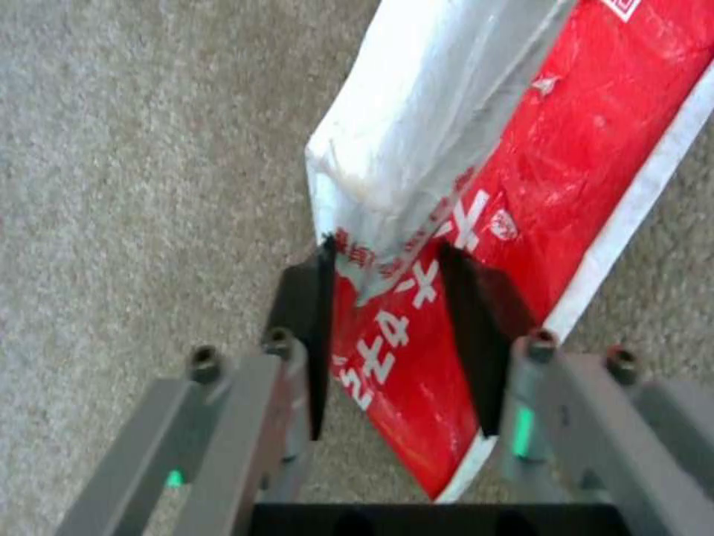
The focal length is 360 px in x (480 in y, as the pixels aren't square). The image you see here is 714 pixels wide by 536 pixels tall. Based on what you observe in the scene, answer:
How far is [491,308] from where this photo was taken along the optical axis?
0.095 meters

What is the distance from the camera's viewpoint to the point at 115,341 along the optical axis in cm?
16.5

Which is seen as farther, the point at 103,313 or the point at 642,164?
the point at 103,313

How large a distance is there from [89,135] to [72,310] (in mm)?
61

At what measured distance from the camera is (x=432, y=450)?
0.129 meters

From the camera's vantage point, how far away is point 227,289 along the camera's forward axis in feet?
0.505

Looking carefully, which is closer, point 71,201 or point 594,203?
point 594,203

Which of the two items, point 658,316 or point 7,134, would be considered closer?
point 658,316

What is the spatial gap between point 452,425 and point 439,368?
1.5 cm

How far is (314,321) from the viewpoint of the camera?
9.3cm

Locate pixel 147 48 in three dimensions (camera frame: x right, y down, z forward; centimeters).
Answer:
(-9.1, -7.1, 15.5)

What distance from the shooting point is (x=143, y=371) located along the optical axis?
6.44 inches

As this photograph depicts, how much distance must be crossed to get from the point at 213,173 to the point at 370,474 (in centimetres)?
11.5

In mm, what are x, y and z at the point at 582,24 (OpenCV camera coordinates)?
(75, -62, 120)

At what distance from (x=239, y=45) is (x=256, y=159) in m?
0.036

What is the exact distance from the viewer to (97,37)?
15.9 centimetres

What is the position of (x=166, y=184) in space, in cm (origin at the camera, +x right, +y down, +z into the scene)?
(-8.4, -2.8, 15.7)

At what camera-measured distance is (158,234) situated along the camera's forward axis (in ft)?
0.521

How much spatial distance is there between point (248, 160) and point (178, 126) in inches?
1.35

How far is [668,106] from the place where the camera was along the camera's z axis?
0.389ft

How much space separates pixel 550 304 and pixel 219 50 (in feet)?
0.480
